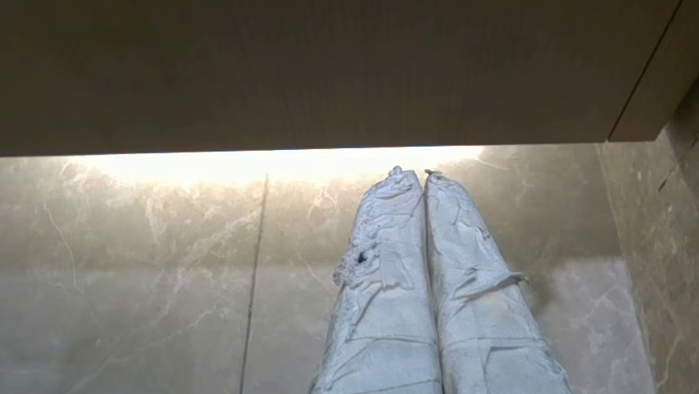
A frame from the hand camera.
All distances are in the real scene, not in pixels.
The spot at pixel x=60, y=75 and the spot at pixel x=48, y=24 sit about 7.1 cm from each other.
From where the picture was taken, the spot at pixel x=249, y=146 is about 70.3 cm away.
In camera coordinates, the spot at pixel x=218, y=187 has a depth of 94.1 cm.
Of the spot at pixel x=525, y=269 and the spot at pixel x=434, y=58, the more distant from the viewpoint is the spot at pixel x=525, y=269.
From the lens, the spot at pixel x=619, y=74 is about 57.2 cm away.
